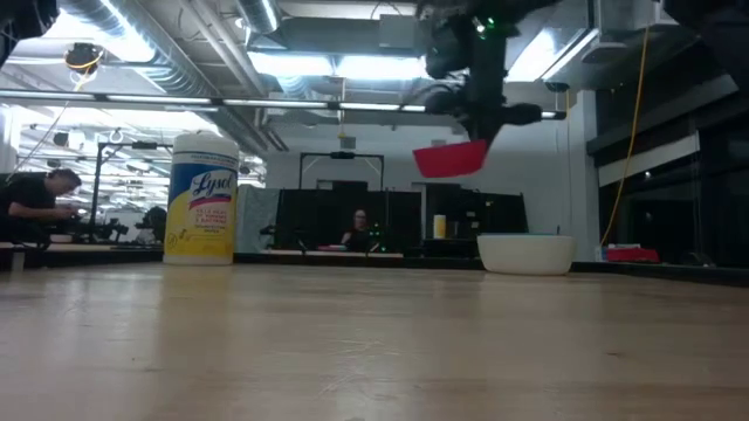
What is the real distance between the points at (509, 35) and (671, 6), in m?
0.20
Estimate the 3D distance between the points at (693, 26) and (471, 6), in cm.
28.9
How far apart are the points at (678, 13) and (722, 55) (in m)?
0.08
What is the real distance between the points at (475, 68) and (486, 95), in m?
0.05
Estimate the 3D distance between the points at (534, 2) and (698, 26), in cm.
21.2
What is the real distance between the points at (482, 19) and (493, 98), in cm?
13.3
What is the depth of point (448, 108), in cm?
58.0
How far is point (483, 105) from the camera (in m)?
0.62
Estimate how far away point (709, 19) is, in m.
0.44
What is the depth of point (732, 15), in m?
0.42
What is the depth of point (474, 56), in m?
0.61
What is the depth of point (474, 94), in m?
0.61
